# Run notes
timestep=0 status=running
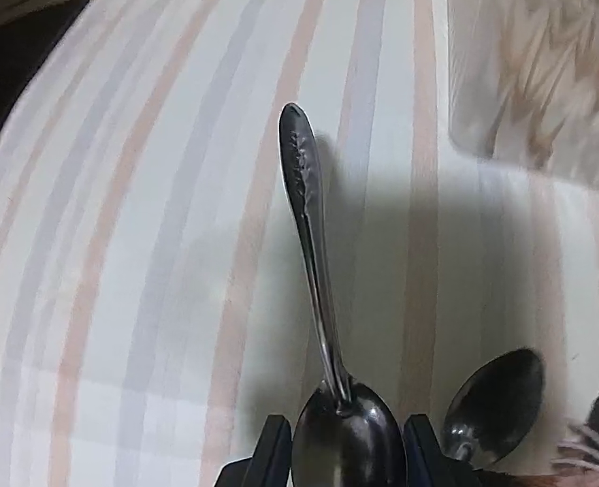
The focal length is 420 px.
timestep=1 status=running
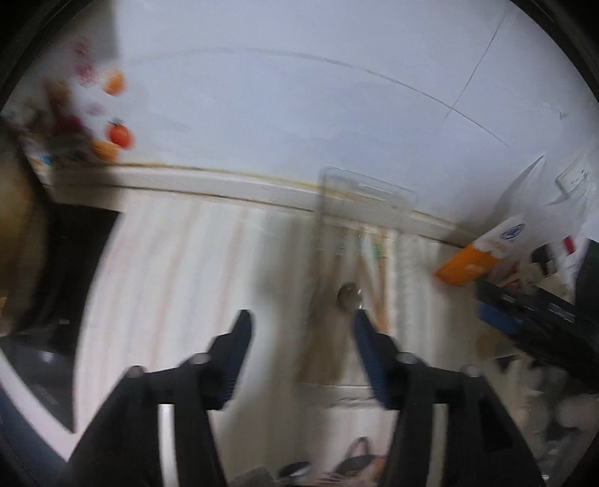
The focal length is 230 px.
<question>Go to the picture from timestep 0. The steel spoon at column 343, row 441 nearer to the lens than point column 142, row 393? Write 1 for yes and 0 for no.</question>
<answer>1</answer>
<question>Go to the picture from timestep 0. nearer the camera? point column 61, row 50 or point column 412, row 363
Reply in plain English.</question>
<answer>Looking at point column 61, row 50 and point column 412, row 363, what sits nearer the lens is point column 412, row 363.</answer>
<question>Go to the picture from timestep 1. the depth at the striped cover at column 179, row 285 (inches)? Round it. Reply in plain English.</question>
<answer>The z-distance from the camera to the striped cover at column 179, row 285 is 11 inches.</answer>
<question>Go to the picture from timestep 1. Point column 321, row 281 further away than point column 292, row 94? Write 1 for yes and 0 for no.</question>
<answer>1</answer>
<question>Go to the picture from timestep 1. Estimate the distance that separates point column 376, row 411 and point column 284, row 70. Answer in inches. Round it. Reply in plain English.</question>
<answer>The estimated distance from point column 284, row 70 to point column 376, row 411 is 17 inches.</answer>
